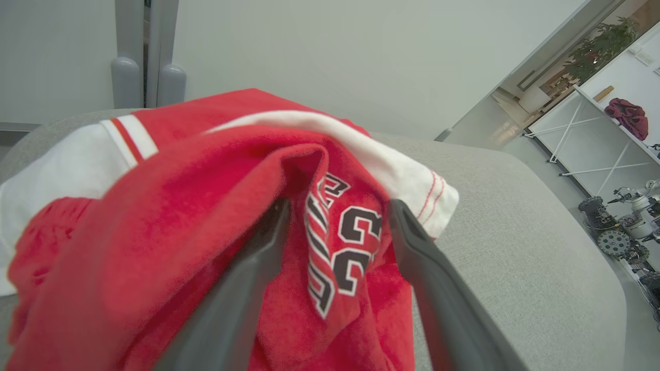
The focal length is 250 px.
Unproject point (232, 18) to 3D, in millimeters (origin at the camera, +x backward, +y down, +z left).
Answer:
(-424, -281, 164)

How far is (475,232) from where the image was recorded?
0.35 m

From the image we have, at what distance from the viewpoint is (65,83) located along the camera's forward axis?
1.298 feet

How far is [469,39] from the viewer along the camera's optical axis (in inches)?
26.40

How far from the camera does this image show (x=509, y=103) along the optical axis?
13.000ft

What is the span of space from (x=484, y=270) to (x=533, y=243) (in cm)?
20.3

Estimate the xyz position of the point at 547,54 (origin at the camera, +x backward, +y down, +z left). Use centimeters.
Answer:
(-366.2, -194.5, -327.9)

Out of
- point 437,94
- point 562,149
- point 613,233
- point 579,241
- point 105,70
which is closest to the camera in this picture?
point 105,70

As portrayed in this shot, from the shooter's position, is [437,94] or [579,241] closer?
[579,241]

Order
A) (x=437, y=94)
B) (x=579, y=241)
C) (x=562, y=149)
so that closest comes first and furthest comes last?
(x=579, y=241) < (x=437, y=94) < (x=562, y=149)

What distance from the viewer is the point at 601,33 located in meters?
3.20

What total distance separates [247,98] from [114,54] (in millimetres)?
396

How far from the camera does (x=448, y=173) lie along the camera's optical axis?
0.44 metres

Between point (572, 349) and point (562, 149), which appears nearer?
point (572, 349)

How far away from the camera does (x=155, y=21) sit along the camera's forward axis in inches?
15.23

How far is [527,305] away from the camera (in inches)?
12.19

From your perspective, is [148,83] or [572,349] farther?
[148,83]

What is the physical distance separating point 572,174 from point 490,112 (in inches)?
46.16

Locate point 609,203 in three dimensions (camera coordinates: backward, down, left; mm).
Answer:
(-2403, 196, -2801)

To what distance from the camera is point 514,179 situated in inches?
24.54

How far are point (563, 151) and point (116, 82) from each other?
4049 mm

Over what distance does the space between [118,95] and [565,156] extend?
4035 millimetres

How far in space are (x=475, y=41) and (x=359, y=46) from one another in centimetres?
36.7
